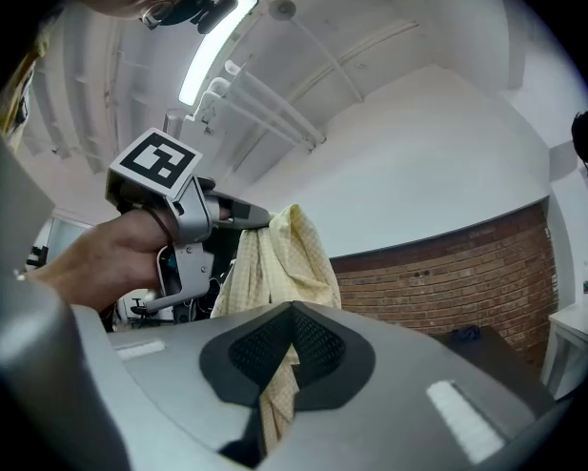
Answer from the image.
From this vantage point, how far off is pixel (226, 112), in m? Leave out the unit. 1.442
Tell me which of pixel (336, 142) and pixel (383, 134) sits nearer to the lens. pixel (383, 134)
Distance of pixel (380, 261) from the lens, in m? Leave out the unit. 1.047
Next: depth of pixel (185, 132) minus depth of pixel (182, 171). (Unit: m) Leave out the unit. 1.085
